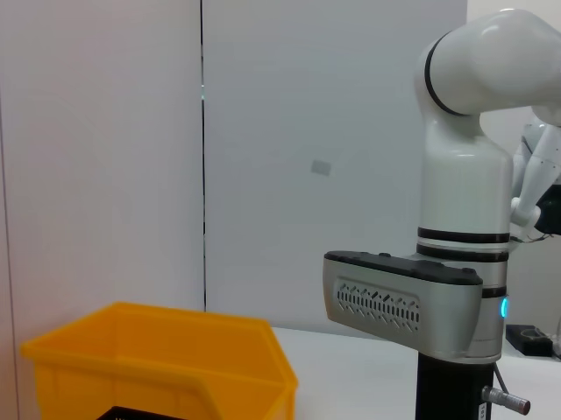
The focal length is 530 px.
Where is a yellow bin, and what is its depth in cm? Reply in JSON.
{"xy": [159, 369], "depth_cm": 43.0}
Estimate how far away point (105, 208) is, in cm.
65.3
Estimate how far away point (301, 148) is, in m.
0.843
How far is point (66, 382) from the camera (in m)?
0.469
